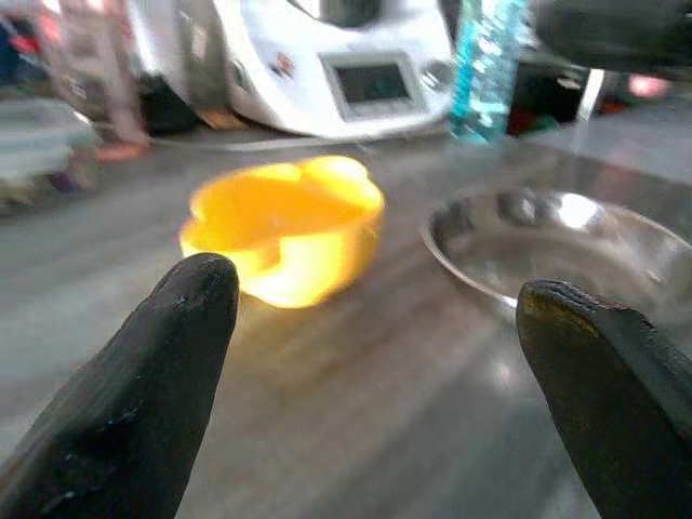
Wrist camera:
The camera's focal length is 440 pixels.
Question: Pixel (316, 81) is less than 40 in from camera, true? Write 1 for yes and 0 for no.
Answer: 1

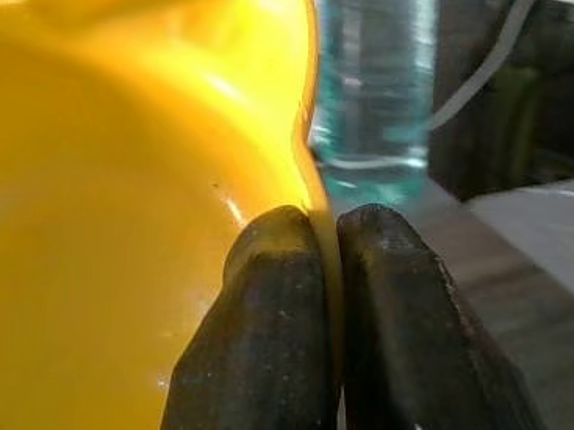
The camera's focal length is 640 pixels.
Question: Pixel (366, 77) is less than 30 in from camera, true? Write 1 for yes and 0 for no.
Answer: 1

